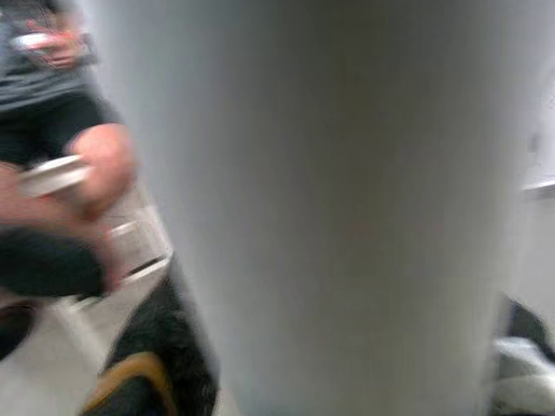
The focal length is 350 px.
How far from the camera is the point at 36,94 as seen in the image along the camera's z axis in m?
0.860

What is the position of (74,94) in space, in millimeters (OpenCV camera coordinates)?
(-520, -274, 883)

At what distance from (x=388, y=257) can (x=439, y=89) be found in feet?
0.065

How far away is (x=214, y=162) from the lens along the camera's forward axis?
42 mm

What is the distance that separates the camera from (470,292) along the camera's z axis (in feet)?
0.156

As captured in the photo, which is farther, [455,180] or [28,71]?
[28,71]

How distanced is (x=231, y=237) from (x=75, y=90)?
1025 millimetres

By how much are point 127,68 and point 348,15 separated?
42mm

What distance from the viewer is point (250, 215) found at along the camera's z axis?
4.3 cm

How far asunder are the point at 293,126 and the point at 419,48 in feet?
0.049

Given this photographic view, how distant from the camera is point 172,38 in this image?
38mm

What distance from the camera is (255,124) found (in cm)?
3.9

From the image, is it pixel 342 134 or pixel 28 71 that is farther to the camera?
pixel 28 71

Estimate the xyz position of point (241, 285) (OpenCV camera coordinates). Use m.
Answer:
(-0.005, 0.012, 0.050)

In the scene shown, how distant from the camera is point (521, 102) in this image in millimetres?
40

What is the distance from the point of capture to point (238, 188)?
42 mm

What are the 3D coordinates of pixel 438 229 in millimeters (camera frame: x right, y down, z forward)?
(19, 3, 42)

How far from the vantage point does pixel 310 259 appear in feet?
0.144

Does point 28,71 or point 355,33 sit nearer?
point 355,33
